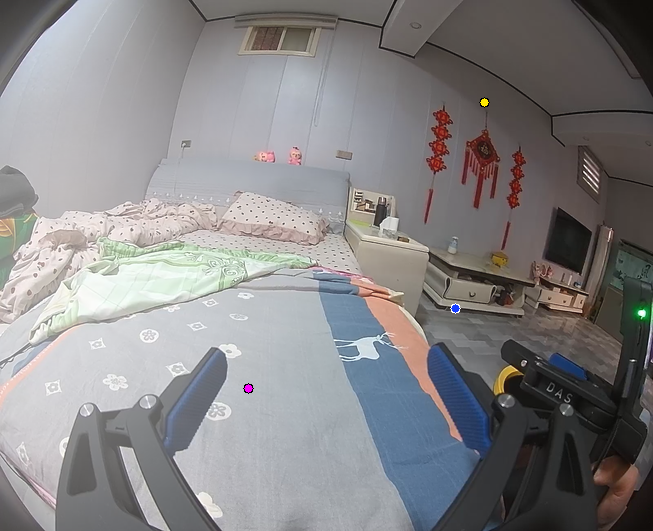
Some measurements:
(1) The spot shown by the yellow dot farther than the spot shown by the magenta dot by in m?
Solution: 1.65
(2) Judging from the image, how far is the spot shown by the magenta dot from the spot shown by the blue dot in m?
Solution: 2.28
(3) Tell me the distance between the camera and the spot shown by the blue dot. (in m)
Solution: 2.19
